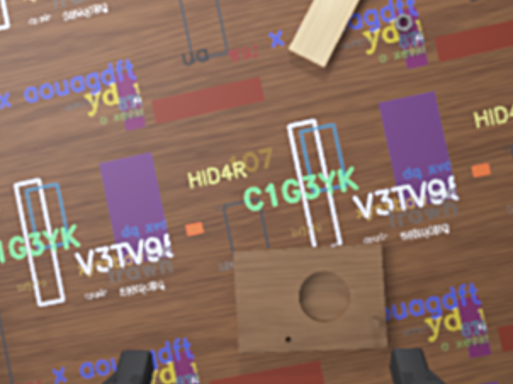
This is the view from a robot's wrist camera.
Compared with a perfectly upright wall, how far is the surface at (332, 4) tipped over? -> 90 deg.
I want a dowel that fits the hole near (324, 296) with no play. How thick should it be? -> 1.7 in.
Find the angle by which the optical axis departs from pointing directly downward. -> 6 deg.
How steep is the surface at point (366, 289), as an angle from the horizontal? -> 0 deg.
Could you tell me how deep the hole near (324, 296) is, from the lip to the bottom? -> 0.3 in.
